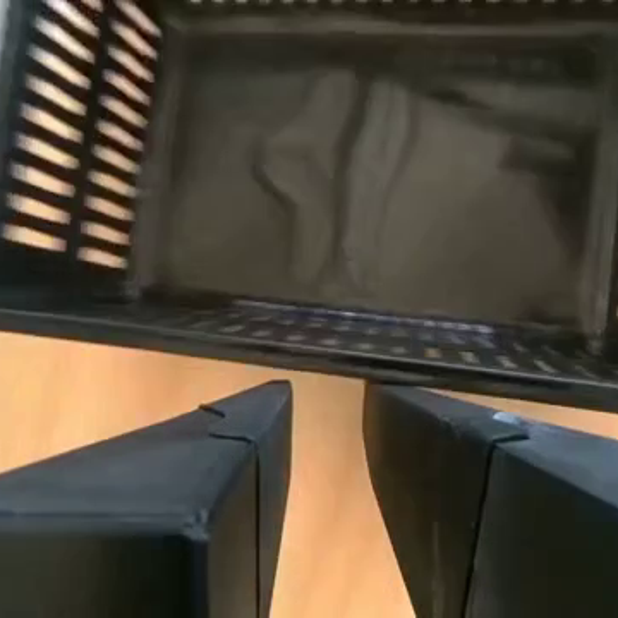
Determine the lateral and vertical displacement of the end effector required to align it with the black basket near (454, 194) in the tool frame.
Right 5.0 centimetres, up 2.8 centimetres.
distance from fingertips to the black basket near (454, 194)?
11.3 centimetres.
